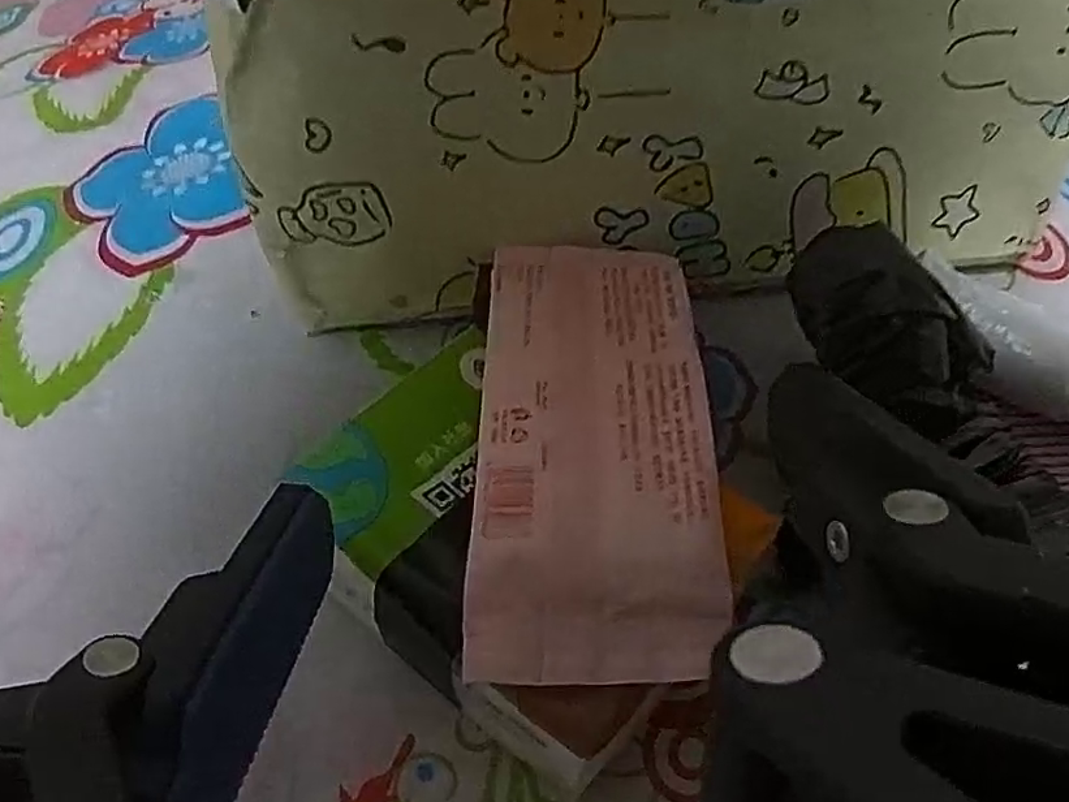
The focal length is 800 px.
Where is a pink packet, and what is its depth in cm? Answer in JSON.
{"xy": [595, 548], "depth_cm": 11.3}
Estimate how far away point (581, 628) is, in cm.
10.5
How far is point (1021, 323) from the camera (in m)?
0.162
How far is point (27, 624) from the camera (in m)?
0.125
